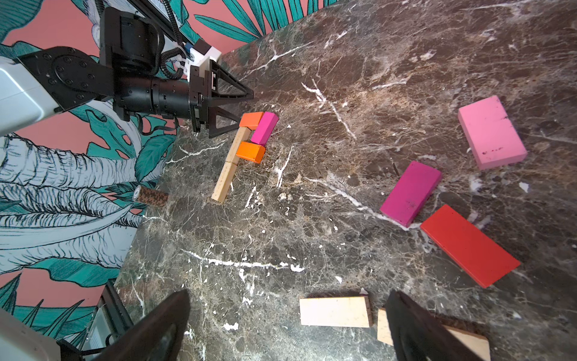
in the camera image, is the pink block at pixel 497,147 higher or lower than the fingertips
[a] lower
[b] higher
b
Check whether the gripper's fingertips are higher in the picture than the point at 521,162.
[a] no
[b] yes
a
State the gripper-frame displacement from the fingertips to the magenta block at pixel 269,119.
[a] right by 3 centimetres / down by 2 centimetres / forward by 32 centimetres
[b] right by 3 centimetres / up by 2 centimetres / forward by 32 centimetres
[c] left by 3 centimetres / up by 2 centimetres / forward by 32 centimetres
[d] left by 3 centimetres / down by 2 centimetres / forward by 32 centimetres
c
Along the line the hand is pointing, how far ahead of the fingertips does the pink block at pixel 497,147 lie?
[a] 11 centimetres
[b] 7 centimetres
a
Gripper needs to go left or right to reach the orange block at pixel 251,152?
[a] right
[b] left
b
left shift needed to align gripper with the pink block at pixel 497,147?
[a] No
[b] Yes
a
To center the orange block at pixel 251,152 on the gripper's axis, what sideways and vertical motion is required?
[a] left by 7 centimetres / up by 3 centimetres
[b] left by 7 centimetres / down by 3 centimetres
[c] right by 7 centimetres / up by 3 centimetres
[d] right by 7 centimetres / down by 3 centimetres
b
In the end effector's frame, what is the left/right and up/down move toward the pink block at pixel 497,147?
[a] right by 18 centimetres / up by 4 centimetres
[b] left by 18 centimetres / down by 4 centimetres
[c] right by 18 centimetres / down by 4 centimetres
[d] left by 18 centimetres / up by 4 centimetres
a
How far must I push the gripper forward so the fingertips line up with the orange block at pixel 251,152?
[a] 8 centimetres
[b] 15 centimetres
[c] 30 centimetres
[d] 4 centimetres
c
